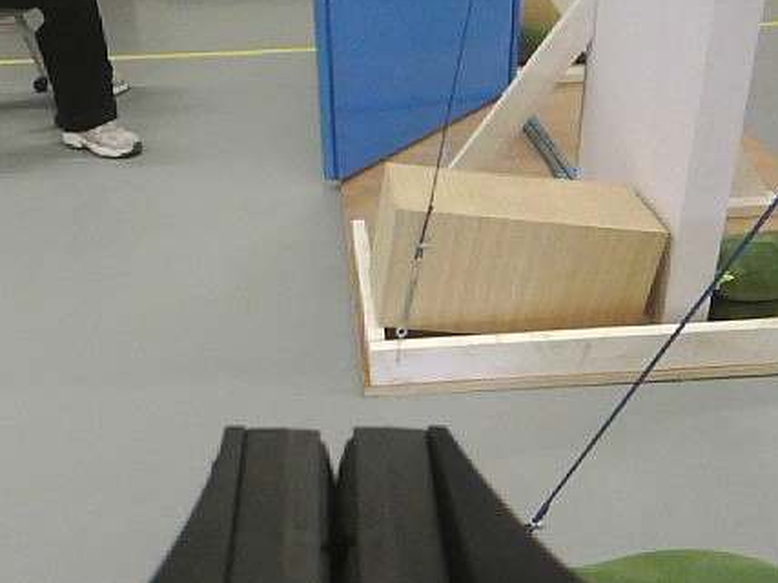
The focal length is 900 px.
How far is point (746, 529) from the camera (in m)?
1.293
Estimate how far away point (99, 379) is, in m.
1.704
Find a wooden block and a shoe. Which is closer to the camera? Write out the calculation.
Wooden block: pixel (527, 252), depth ~ 157.7 cm
Shoe: pixel (106, 139), depth ~ 273.9 cm
Compare the depths: 157.7 < 273.9
Closer: wooden block
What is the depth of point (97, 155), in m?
2.749
